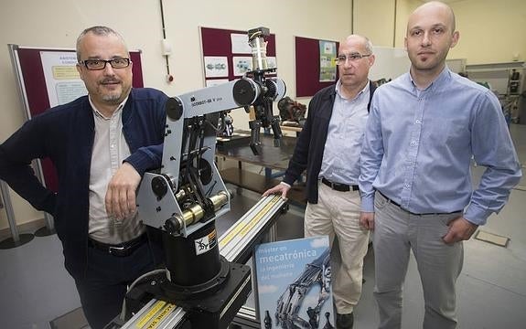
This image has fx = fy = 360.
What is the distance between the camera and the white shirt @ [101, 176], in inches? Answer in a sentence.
From where the picture was taken, the white shirt @ [101, 176] is about 44.0 inches away.
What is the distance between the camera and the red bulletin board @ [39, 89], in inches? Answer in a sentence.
From where the picture was taken, the red bulletin board @ [39, 89] is about 100.8 inches away.
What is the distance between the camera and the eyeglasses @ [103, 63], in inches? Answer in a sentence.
From where the picture was taken, the eyeglasses @ [103, 63] is about 42.0 inches away.
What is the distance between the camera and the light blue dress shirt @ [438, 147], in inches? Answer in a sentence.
From where the picture was taken, the light blue dress shirt @ [438, 147] is about 48.9 inches away.
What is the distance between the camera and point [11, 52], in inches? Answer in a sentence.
From where the picture was taken, point [11, 52] is about 94.1 inches away.
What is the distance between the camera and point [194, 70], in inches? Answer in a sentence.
From where the picture was taken, point [194, 70] is about 140.7 inches away.
